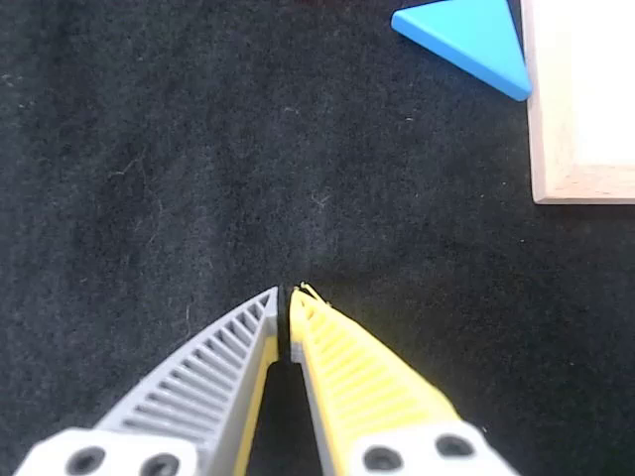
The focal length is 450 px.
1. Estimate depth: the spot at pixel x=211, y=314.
13.2 cm
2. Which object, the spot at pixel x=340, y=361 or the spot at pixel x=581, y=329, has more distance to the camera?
the spot at pixel x=581, y=329
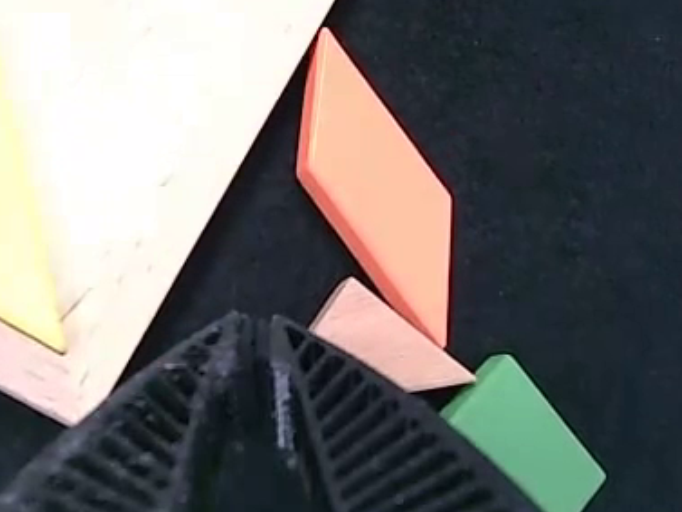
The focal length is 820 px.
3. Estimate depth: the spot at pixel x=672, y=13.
23.5 cm
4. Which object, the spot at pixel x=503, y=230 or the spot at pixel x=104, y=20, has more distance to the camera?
the spot at pixel x=503, y=230
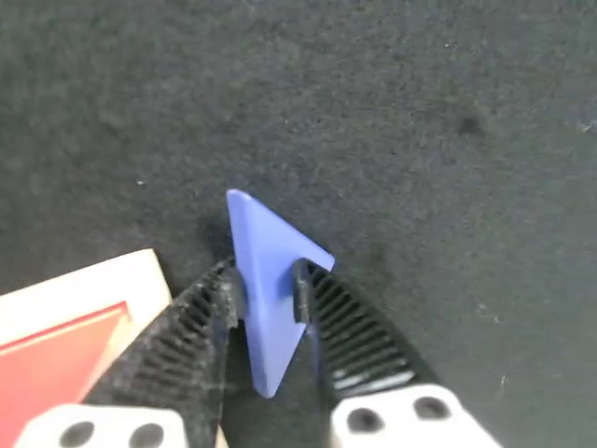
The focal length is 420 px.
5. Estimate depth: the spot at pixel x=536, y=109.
14.7 cm
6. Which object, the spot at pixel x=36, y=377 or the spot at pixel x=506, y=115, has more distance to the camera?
the spot at pixel x=506, y=115
